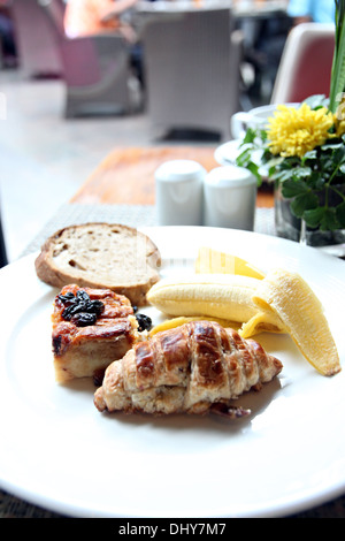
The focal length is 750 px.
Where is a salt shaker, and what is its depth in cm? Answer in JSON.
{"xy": [179, 192], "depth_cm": 67.1}
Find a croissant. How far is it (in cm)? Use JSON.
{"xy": [186, 372], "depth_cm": 46.0}
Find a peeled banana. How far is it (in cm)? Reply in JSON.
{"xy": [214, 299], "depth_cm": 54.1}
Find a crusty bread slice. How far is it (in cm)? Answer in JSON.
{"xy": [100, 259], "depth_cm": 63.1}
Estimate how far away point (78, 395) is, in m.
0.486
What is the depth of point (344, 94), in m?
0.614
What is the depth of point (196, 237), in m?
0.645
